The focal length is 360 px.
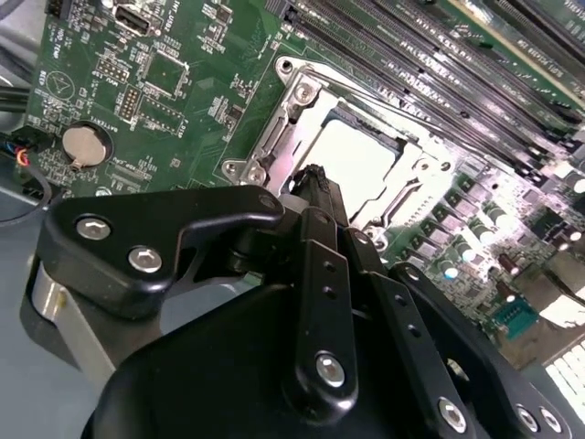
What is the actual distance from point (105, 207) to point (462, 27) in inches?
5.72

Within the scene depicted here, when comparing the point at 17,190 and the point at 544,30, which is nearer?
the point at 544,30

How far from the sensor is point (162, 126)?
17.5 centimetres

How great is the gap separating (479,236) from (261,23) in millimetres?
157

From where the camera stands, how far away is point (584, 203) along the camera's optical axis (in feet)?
0.64

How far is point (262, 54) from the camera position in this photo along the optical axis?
15.9 centimetres

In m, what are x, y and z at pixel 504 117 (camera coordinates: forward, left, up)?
(0.173, -0.102, 0.048)

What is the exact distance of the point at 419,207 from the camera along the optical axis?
199 mm

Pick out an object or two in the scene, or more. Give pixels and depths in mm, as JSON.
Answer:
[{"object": "metal-framed socket", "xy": [275, 138], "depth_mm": 172}]

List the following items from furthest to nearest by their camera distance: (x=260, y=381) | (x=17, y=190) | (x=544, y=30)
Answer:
(x=17, y=190) > (x=544, y=30) > (x=260, y=381)

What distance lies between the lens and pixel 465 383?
0.09 m

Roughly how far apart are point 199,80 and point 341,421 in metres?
0.15

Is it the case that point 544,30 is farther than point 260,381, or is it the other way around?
point 544,30

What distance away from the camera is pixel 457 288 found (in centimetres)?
22.9

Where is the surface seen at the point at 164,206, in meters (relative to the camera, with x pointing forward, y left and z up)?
(0.091, 0.032, 0.003)

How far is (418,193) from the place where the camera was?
191 millimetres

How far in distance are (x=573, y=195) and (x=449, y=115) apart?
0.09m

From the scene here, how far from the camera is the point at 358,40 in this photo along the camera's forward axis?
154 mm
